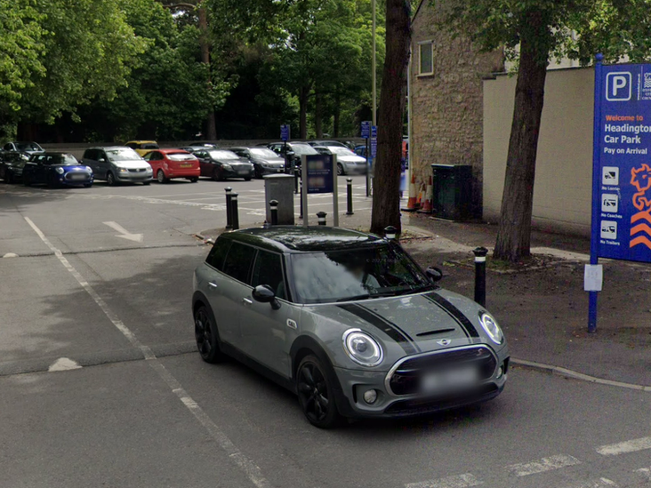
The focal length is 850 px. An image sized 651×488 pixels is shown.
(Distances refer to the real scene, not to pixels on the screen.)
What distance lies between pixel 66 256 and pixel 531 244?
9.21 m

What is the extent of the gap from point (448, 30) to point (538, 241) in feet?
15.2

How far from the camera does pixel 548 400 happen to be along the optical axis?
25.3ft

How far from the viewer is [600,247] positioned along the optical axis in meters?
9.90

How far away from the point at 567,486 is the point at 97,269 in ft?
37.0

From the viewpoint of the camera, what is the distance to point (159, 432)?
23.3 ft

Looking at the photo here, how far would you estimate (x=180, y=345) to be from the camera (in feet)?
33.0

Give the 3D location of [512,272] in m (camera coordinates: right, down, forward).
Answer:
(3.04, 0.46, 13.61)

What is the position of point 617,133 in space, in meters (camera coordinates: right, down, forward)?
(3.35, -1.27, 9.57)

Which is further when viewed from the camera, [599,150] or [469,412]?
[599,150]

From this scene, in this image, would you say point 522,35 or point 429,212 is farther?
point 429,212

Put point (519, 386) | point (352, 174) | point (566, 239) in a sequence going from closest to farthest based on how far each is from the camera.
point (519, 386) < point (566, 239) < point (352, 174)

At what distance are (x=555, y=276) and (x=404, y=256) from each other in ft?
18.8

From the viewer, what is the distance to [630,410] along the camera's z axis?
24.3 feet

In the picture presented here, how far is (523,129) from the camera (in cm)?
1377

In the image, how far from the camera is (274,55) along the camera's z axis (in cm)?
5327

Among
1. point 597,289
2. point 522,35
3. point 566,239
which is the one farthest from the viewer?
point 566,239

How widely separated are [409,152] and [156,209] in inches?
311

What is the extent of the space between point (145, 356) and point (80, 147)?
45.3 metres

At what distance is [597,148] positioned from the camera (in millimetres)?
9714

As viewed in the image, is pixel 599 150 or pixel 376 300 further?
pixel 599 150

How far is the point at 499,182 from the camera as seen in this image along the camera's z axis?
1944cm

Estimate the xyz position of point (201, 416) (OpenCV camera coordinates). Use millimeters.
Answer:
(-1089, 1517, 7489)
